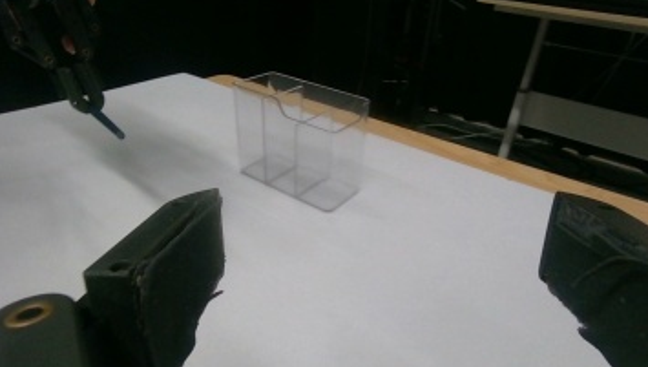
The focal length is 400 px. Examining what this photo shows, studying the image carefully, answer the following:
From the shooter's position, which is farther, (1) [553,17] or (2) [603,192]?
(1) [553,17]

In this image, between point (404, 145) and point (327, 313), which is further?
point (404, 145)

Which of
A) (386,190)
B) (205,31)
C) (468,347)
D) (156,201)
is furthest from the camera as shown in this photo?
(205,31)

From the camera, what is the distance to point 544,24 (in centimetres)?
141.4

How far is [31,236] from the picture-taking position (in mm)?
344

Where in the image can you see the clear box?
(303, 139)

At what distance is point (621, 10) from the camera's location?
2.895 feet

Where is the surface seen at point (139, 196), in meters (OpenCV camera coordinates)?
(-0.183, 0.013, 0.402)

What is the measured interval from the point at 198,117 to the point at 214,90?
4.76 inches

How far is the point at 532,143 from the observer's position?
2.03m

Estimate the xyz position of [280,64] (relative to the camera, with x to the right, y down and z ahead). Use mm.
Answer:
(-184, -503, 1709)

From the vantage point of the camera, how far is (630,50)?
1549 millimetres

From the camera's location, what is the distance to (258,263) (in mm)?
327

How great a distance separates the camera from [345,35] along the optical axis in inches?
60.53

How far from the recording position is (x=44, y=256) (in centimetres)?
32.3

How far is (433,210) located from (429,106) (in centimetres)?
188.2

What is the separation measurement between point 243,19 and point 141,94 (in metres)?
1.00

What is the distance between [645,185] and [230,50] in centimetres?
189.4
